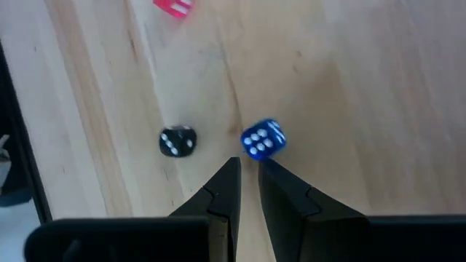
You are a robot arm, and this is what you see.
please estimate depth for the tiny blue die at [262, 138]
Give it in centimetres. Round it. It's about 10 centimetres away.
